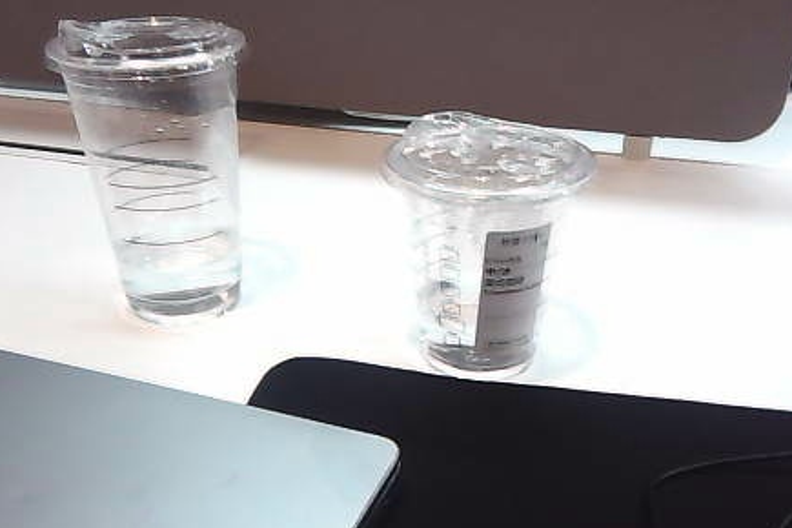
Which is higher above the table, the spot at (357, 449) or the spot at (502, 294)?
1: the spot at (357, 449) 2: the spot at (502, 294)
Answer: 2: the spot at (502, 294)
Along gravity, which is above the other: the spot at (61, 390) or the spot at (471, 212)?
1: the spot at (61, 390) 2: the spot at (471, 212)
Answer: 2: the spot at (471, 212)
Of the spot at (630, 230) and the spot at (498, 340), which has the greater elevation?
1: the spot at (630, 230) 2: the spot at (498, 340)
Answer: 2: the spot at (498, 340)
